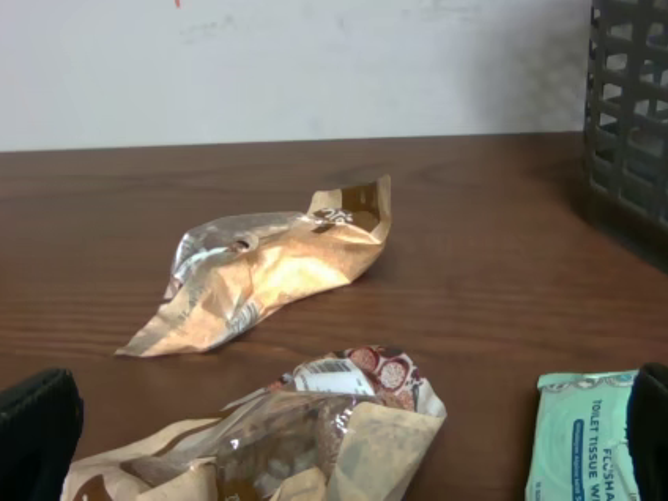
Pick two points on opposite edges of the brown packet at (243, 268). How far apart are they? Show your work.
Real span ≈ 16.6 cm
Edges: (157, 310), (390, 198)
Span in pixels = sqrt((390 - 157)^2 + (310 - 198)^2) = 259 px
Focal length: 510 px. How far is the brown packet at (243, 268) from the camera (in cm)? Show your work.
Depth = focal length * real span / span in pixels = 510 * 16.6 / 259 = 32.7 cm
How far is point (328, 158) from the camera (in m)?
0.58
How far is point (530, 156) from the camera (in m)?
0.55
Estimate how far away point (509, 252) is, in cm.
40.3
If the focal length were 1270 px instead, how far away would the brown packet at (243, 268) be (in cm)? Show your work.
Depth = focal length * real span / span in pixels = 1270 * 16.6 / 259 = 81.4 cm
